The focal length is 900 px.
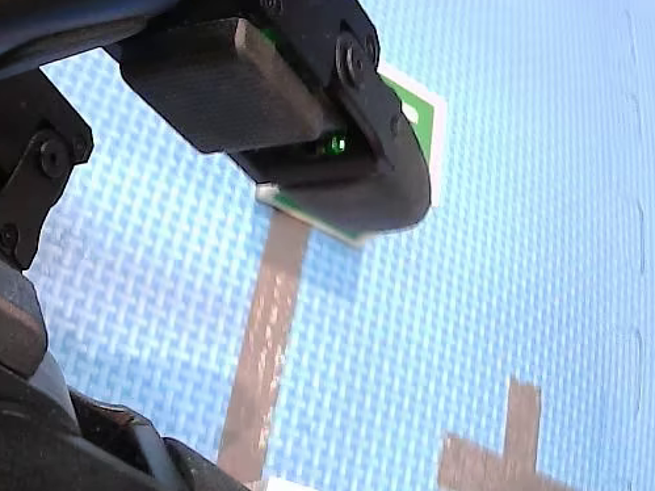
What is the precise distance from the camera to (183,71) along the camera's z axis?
0.109m

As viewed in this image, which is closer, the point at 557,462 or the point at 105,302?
the point at 105,302

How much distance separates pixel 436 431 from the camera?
9.14 inches

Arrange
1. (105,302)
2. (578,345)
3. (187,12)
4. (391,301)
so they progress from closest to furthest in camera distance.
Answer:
(187,12) < (105,302) < (391,301) < (578,345)

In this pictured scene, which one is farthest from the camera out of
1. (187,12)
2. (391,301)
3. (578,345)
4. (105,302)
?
(578,345)

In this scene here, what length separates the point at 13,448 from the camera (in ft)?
0.253

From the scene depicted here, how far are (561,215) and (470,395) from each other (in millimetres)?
88

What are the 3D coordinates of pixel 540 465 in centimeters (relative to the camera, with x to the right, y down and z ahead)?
(6.4, 6.5, 25.1)

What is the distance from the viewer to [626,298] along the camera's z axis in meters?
0.309

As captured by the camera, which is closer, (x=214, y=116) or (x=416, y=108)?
(x=214, y=116)

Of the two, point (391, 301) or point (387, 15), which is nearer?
point (391, 301)

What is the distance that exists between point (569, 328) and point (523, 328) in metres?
0.025

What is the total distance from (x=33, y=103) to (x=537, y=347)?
0.615ft

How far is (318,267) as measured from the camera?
0.227 meters

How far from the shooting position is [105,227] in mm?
195

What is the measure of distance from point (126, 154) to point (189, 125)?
9.0 cm

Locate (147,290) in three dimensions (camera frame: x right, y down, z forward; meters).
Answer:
(-0.040, 0.010, 0.196)

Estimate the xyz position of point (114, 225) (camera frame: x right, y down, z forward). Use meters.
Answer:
(-0.048, -0.005, 0.197)

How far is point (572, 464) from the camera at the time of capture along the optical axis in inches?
10.31

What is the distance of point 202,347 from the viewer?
200 millimetres

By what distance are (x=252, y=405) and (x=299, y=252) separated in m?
0.042

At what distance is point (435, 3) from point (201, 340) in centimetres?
16.3

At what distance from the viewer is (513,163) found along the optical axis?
0.295 metres
